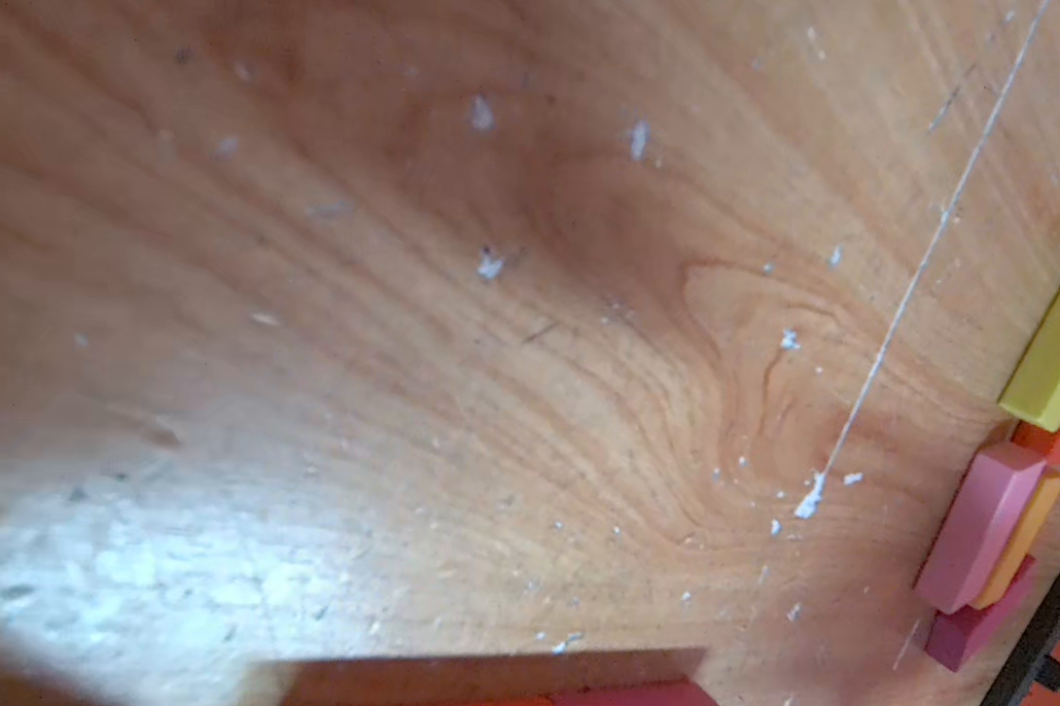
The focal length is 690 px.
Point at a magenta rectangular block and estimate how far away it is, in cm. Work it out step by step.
Position in the image: (1007, 471)
Edge pixels: (936, 608), (1017, 446)
Apparent span = √((1017 - 936)² + (608 - 446)²) = 181 px
True span ≈ 6.4 cm
Depth = focal length × true span / apparent span = 690 × 6.4 / 181 = 24.4 cm
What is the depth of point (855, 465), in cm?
19.1
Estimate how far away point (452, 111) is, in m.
0.080
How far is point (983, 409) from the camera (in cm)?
23.6
